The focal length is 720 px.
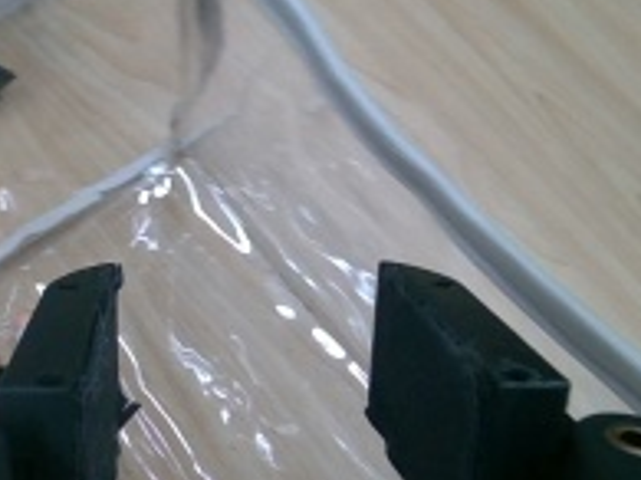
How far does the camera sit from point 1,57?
0.374m

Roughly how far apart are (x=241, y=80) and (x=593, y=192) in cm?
19.2

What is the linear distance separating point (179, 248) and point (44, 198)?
0.073m

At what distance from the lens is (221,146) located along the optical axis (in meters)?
0.374

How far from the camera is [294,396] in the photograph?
0.325m

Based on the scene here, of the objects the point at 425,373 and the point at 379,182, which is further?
the point at 379,182

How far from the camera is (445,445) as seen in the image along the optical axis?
0.081 metres

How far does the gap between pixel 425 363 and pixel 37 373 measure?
0.044 m

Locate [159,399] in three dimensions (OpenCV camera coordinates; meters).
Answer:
(-0.072, 0.072, 0.312)

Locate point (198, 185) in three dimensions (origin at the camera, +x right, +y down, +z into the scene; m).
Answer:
(-0.063, -0.028, 0.362)

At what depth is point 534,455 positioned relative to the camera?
0.247 feet

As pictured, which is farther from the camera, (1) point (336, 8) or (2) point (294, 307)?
(1) point (336, 8)

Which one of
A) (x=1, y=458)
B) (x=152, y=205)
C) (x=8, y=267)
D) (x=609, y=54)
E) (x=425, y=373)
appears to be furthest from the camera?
(x=609, y=54)

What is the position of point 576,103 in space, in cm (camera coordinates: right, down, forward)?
(13.6, -7.4, 42.6)

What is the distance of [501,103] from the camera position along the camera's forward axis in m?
0.417

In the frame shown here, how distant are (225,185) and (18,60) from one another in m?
0.137

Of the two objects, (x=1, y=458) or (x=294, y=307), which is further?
(x=294, y=307)

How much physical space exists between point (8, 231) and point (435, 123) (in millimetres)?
232

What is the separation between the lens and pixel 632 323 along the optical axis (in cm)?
37.3

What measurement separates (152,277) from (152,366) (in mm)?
44

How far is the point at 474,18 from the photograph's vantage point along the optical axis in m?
0.440

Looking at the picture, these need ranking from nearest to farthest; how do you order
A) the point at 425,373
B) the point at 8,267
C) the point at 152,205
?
the point at 425,373, the point at 8,267, the point at 152,205

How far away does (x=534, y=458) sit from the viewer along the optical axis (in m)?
0.075
